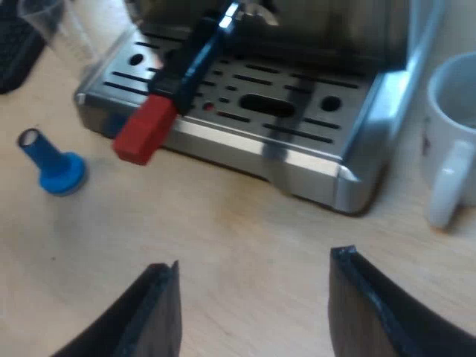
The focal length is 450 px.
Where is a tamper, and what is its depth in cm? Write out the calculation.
Pixel: (52, 163)
Endpoints: (19, 146), (81, 185)
Size in the image = sqrt((81 - 19)^2 + (185 - 146)^2) = 73 px
True size ≈ 7.3 cm
Distance from the camera = focal length * true size / size in the image = 450 * 7.3 / 73 = 45.0 cm
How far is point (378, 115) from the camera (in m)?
0.39
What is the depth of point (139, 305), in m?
0.09
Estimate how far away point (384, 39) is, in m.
0.40
